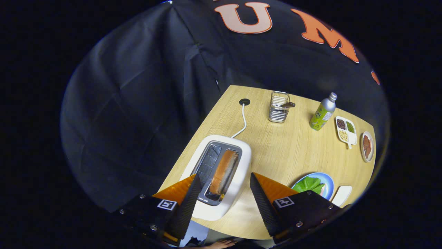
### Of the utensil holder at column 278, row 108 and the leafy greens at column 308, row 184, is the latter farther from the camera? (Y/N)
N

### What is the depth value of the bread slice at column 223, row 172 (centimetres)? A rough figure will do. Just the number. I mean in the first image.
21

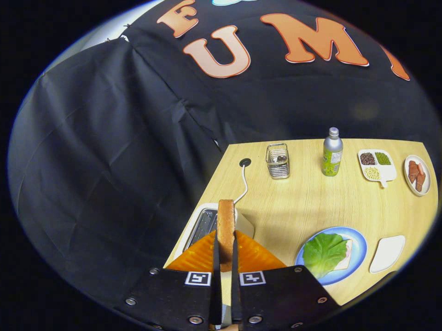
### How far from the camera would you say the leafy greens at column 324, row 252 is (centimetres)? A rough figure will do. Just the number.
25

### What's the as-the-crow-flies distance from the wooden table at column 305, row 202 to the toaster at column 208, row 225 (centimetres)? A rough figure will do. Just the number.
31

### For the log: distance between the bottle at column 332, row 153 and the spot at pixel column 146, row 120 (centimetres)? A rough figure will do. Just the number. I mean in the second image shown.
91

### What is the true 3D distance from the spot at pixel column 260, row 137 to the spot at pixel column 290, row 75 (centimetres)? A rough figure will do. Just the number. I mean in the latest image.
51

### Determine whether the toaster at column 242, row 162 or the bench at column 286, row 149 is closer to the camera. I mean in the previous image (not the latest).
toaster

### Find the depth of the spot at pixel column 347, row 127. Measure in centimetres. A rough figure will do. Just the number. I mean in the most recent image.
50

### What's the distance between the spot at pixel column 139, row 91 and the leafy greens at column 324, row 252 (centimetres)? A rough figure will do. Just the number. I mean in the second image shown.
115

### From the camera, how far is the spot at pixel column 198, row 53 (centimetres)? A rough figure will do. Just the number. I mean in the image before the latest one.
63

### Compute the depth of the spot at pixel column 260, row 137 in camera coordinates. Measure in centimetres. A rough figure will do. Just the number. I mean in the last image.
92

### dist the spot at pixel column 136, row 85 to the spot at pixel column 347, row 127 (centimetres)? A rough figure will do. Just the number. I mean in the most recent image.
115

